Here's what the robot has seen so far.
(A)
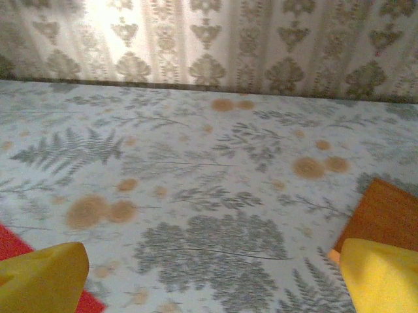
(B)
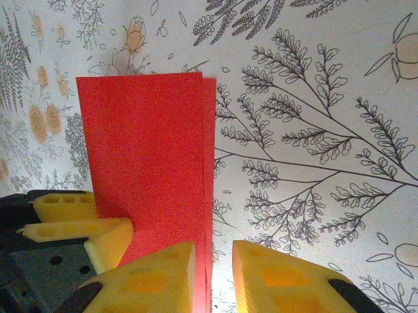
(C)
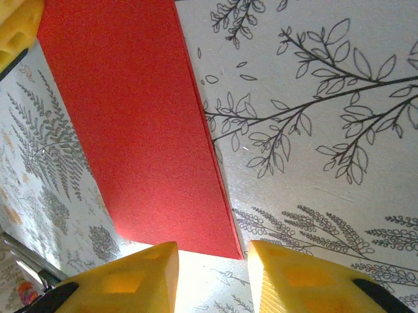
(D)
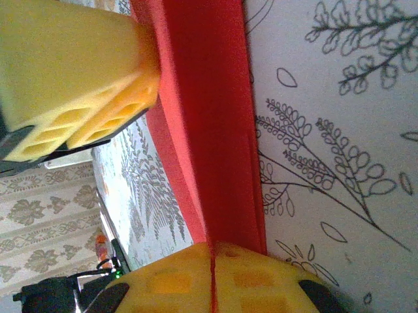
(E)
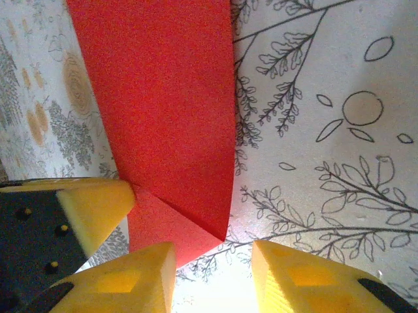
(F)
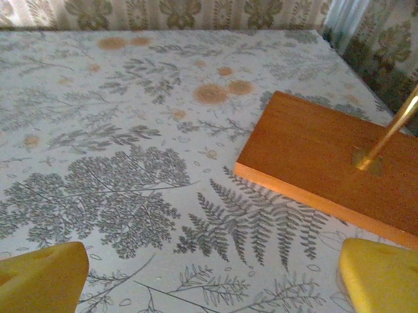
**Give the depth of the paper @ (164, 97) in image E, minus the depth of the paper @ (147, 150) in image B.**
-43 millimeters

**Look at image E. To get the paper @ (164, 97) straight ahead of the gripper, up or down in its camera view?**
up

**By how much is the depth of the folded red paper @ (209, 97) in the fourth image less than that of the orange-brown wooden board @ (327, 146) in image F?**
173 millimeters

